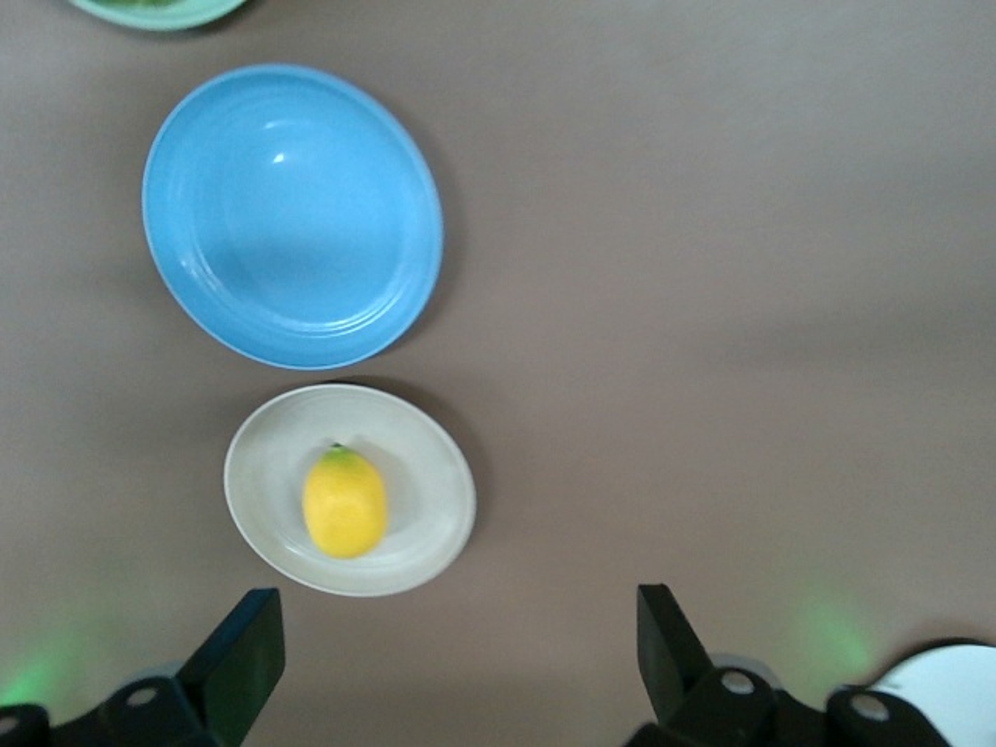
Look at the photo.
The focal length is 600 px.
Sorting detections by x descending, would the lemon come before or after an object sitting exactly at the image centre?
Answer:
After.
A hand reaching in from which edge of the photo is less likely to knock the lemon, left or right?
Answer:
Right.
